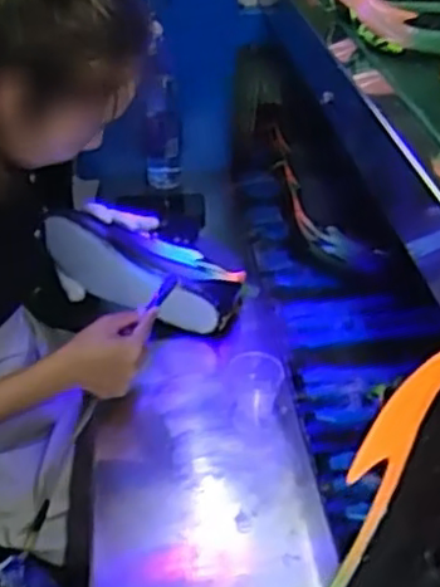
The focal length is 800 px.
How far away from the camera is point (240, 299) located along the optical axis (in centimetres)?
118.2

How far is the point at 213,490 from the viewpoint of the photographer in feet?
3.023

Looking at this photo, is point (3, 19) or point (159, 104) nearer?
point (3, 19)

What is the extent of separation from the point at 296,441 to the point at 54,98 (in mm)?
481

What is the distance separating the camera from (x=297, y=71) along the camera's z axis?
1453mm

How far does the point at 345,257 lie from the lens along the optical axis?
1264 millimetres

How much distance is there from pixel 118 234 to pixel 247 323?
0.767 ft

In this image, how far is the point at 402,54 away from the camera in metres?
0.927

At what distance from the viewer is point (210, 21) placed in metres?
1.391

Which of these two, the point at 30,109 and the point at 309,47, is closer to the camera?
the point at 30,109

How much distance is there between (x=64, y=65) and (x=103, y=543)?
51.8 centimetres

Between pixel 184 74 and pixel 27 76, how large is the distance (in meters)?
0.746

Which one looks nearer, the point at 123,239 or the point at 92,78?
the point at 92,78

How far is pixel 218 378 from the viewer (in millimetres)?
1045

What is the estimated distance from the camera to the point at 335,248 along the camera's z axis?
126.1 centimetres

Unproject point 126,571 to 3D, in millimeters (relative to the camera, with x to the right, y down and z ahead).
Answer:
(-97, 277, 883)

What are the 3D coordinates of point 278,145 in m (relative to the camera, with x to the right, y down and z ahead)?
(0.113, -0.285, 1.527)

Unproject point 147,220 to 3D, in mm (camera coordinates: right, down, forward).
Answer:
(-103, -105, 1141)

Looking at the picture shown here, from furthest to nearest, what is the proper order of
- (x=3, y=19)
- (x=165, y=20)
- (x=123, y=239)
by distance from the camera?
(x=165, y=20) > (x=123, y=239) > (x=3, y=19)

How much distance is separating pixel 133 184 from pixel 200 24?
32.6 centimetres

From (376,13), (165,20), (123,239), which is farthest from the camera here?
(165,20)

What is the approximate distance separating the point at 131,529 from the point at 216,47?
2.905 ft

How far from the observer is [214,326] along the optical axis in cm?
111.7
